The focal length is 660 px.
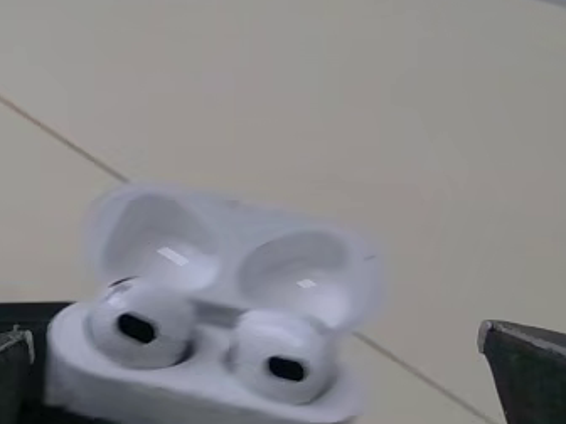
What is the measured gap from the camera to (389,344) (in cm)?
30.4

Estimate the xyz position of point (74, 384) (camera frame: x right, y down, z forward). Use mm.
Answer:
(-37, 31, 112)

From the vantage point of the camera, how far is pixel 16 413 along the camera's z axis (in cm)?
9.1

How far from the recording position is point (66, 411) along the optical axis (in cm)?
11.4

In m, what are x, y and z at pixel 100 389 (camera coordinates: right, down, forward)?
(-0.032, 0.031, 0.111)

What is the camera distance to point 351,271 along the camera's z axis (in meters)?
0.128

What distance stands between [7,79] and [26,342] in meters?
0.424

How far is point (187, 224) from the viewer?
13.1 cm

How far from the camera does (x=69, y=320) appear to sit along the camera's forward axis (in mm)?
118

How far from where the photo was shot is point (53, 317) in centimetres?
13.2

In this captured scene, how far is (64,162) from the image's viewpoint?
396mm

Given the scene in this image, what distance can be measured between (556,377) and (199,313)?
0.204 feet

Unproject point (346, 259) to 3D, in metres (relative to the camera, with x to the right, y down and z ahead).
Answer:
(0.012, 0.009, 0.129)

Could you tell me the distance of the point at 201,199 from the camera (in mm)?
133
